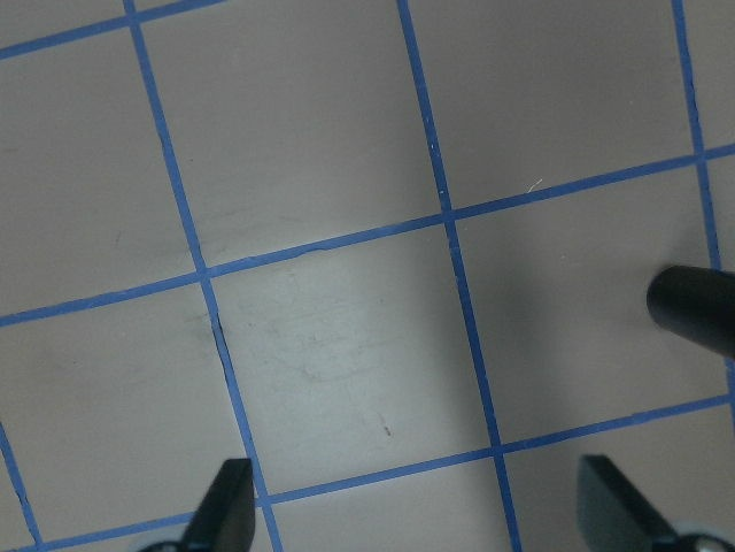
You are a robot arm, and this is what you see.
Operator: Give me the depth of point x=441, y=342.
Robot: approximately 52.0 cm
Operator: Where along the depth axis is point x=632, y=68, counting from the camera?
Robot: approximately 48.6 cm
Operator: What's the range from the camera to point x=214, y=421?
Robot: approximately 53.0 cm
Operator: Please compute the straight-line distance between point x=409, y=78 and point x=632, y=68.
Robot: approximately 20.5 cm
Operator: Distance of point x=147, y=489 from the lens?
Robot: approximately 53.9 cm
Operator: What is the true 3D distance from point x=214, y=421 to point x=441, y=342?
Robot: approximately 24.0 cm
